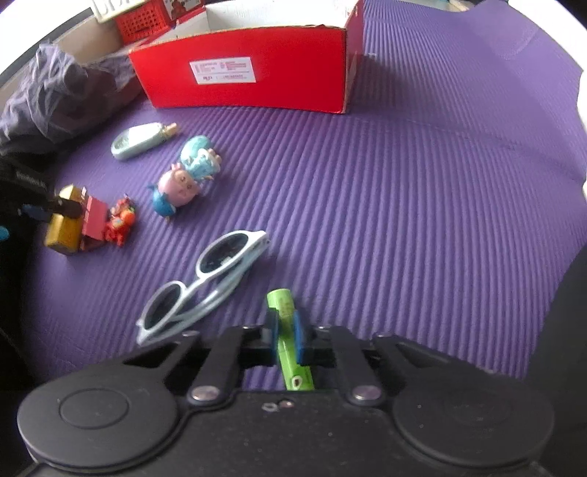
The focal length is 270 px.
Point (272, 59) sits 22.8 cm from the camera.
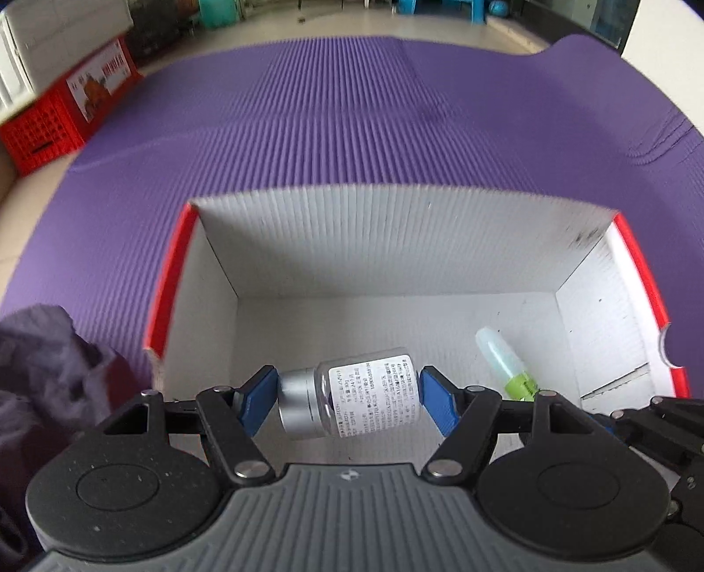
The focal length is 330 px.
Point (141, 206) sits 31.3 cm from the camera.
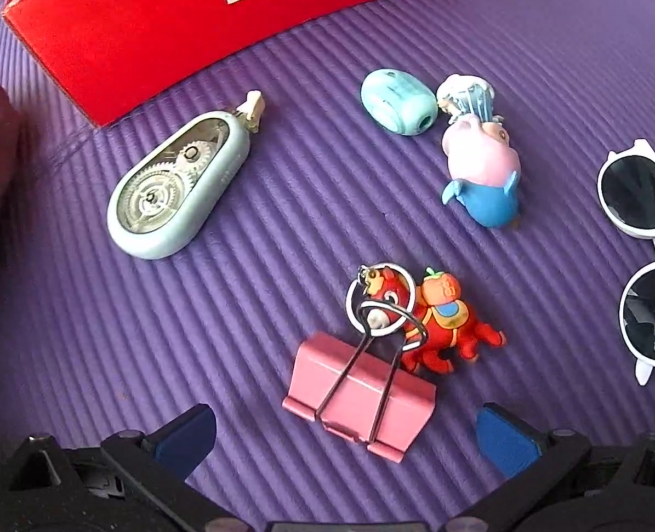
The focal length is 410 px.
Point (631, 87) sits 19.6 cm from the camera.
